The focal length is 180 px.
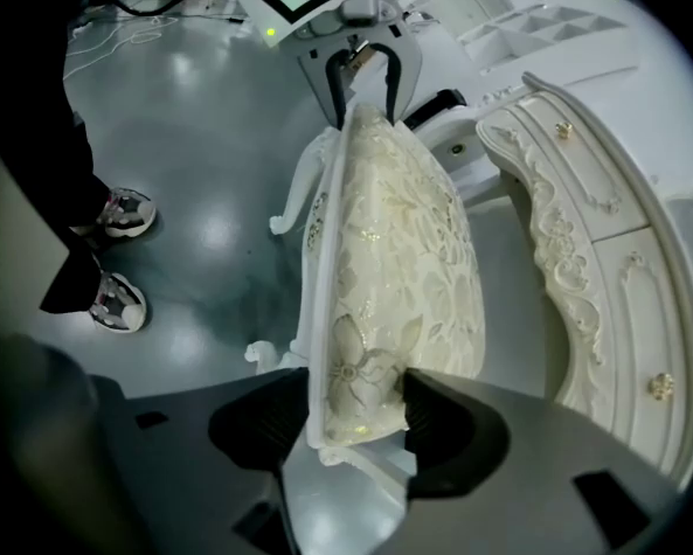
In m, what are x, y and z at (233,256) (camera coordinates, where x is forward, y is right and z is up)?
(0.433, -0.307, 0.057)

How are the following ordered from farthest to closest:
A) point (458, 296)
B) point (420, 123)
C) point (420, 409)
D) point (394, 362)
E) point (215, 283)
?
point (420, 123) → point (215, 283) → point (458, 296) → point (394, 362) → point (420, 409)

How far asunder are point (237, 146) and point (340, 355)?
717 mm

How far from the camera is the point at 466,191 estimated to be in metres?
0.621

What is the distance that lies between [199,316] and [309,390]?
1.454ft

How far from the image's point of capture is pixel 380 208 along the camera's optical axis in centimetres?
10.0

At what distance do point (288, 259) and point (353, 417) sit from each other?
1.639 feet

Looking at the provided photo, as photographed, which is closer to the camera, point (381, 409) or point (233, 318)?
point (381, 409)

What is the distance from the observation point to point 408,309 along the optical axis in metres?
0.097

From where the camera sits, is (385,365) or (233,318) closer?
(385,365)

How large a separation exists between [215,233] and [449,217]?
0.529 metres

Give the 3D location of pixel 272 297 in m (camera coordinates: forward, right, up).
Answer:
(0.483, -0.210, -0.056)

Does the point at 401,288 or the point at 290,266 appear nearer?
the point at 401,288

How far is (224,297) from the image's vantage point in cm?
40.6

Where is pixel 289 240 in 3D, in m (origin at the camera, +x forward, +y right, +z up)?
(0.536, -0.181, 0.117)

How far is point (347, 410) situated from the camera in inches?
3.05

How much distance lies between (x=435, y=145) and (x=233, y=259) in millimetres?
683

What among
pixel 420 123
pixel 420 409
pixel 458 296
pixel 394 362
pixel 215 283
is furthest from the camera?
pixel 420 123

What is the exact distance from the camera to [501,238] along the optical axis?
0.532 metres

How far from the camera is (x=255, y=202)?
485mm

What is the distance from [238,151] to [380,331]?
701 millimetres

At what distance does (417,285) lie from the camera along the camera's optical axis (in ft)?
0.336

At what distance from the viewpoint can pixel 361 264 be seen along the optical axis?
9.3 cm
